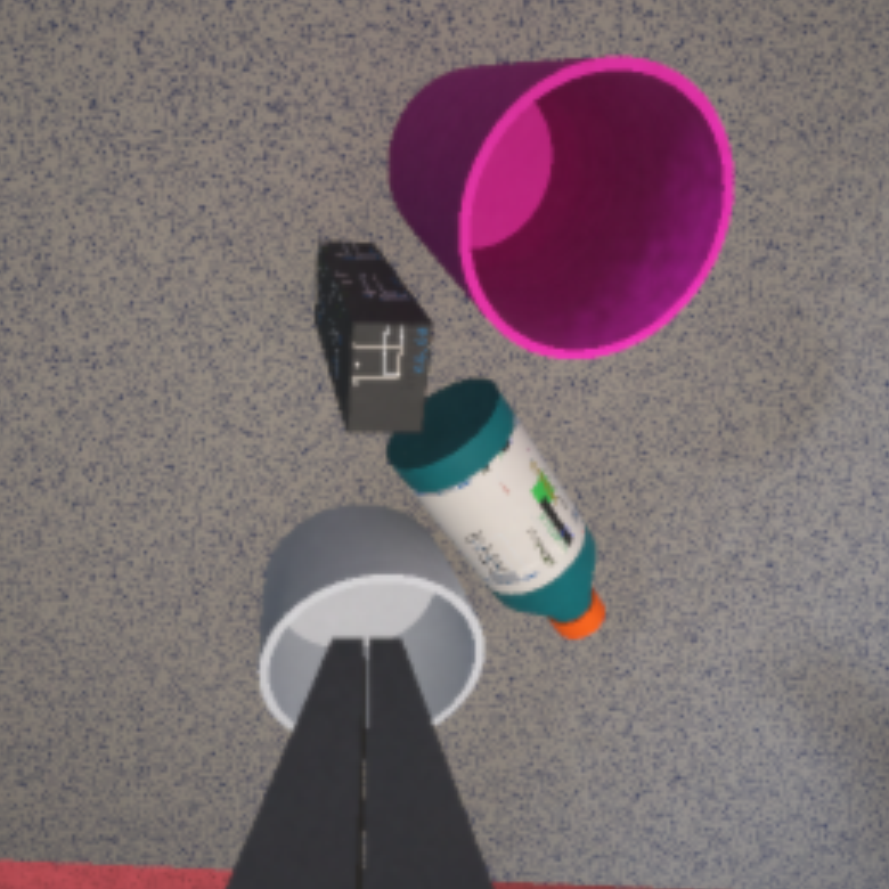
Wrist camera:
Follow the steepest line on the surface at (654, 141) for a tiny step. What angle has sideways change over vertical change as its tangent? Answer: About 1 deg
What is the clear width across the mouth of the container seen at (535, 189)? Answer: About 7 cm
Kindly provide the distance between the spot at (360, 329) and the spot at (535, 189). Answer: About 15 cm
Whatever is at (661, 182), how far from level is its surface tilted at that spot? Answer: About 89 deg
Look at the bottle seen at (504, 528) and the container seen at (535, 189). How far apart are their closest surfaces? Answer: About 5 cm
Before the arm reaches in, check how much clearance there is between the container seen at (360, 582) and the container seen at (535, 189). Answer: About 13 cm
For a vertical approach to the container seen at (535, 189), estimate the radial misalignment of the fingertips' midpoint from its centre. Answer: About 10 cm
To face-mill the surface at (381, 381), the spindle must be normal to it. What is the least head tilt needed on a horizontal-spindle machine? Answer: About 90 deg
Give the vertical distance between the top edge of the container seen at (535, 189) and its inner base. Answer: About 13 cm
